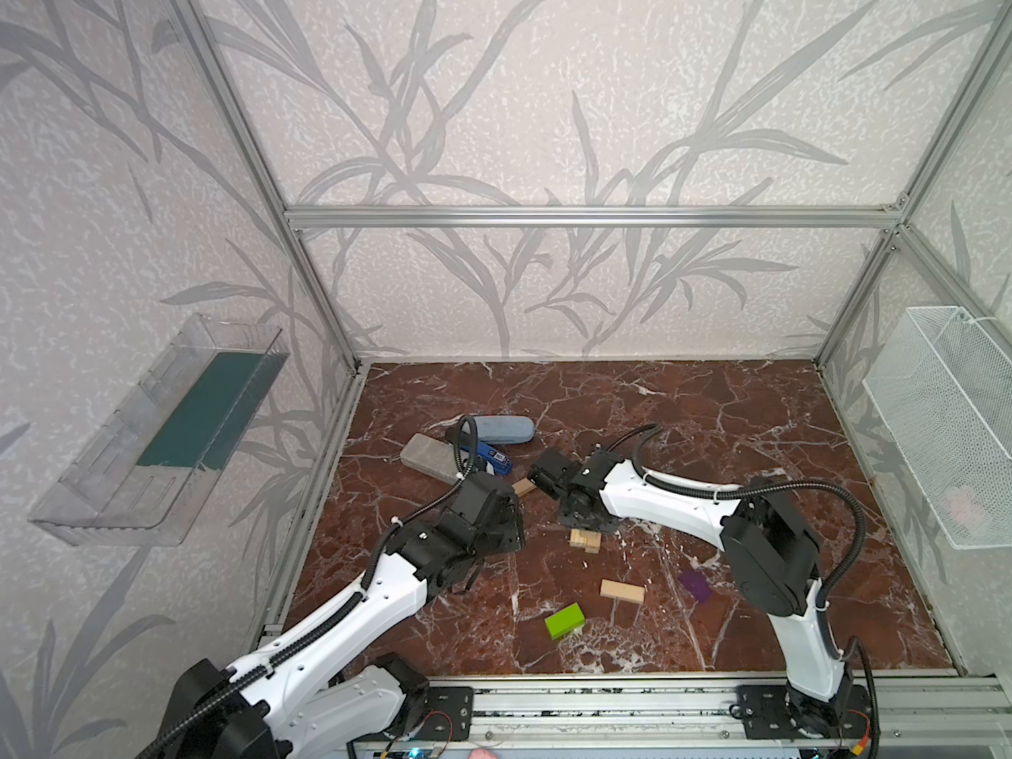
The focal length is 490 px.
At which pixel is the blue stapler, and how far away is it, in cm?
(461, 439), 103.9 cm
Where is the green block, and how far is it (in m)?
(568, 620), 0.826 m
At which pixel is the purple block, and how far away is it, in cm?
(701, 588), 87.9 cm
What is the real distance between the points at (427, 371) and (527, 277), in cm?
35.0
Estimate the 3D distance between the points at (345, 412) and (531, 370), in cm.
45.1
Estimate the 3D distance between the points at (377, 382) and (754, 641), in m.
0.977
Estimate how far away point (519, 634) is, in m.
0.831
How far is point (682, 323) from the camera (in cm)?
121.0
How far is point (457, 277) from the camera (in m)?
1.102
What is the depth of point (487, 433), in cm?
105.8
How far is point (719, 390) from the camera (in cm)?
119.0
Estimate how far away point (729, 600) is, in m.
0.868
